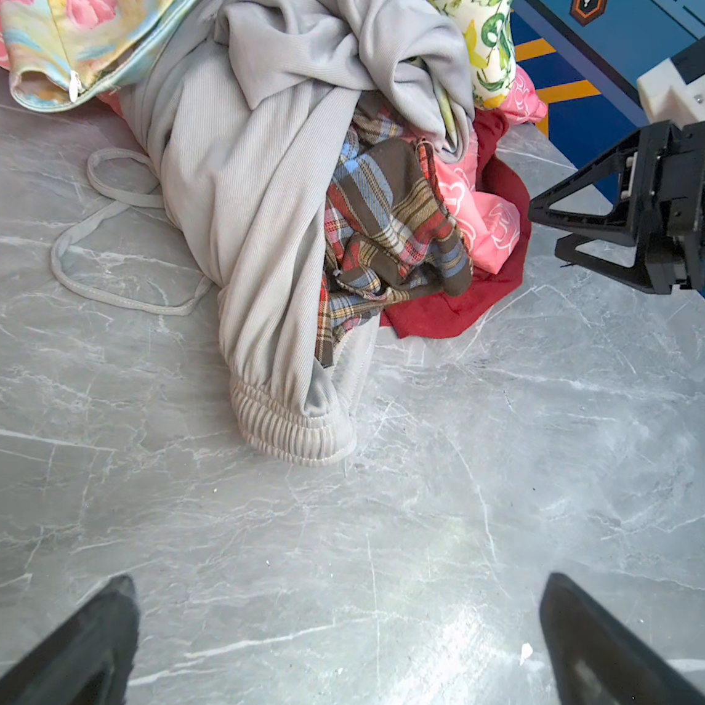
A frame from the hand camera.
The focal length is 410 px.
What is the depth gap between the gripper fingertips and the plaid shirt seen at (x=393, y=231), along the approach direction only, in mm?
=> 213
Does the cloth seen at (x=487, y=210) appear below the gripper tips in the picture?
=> no
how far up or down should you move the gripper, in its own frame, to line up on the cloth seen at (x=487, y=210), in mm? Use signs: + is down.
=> -38
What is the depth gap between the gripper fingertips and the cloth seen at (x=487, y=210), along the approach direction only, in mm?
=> 315
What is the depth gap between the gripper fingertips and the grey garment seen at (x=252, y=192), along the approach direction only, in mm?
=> 198
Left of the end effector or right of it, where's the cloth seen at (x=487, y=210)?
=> right
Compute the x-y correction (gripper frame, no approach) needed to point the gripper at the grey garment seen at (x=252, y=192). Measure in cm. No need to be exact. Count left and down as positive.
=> (5, -6)
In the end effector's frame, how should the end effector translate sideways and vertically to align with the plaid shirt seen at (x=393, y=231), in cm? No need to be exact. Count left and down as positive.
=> (-3, -4)
